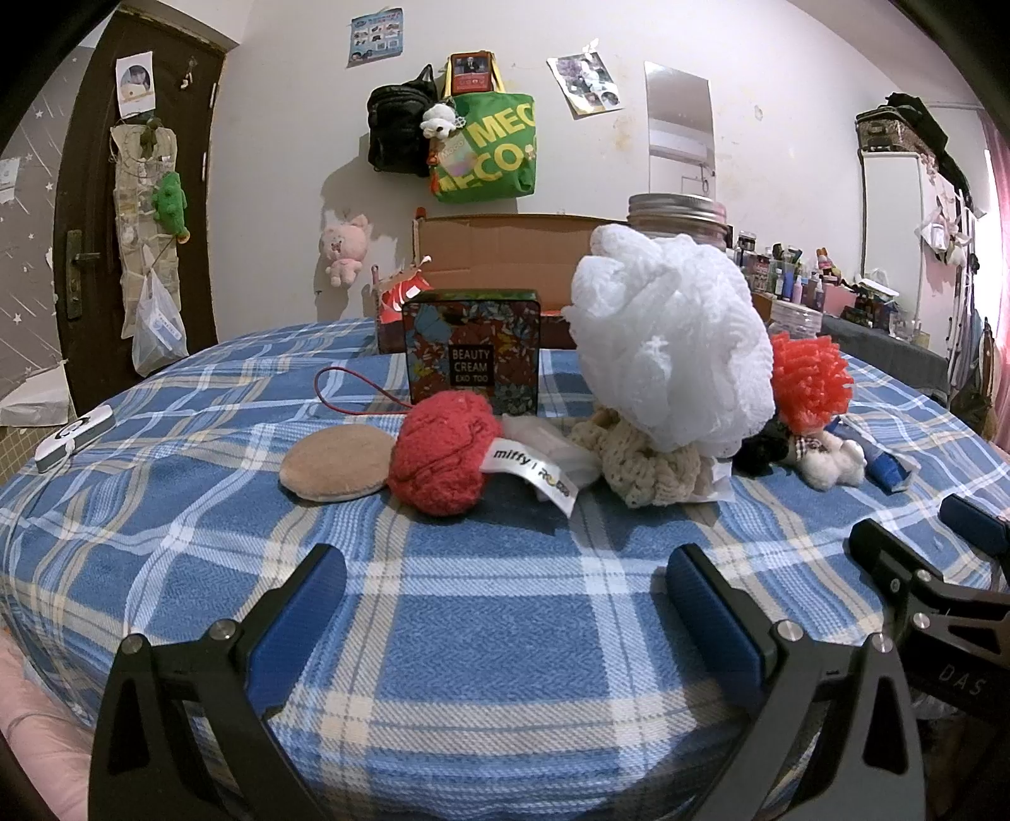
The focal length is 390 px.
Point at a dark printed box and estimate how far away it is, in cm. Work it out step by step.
Location: (475, 340)
Opposite edges: (406, 352), (538, 352)
Apparent size = 538 − 406 = 132 px
Physical size ≈ 6.7 cm
Depth = focal length × physical size / apparent size = 390 × 6.7 / 132 = 19.8 cm
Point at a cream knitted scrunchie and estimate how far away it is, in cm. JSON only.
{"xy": [639, 474], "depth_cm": 12.9}
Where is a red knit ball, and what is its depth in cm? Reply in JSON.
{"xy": [447, 434], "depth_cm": 12.9}
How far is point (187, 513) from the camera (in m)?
0.115
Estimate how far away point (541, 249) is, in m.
0.490
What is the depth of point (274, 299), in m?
1.262
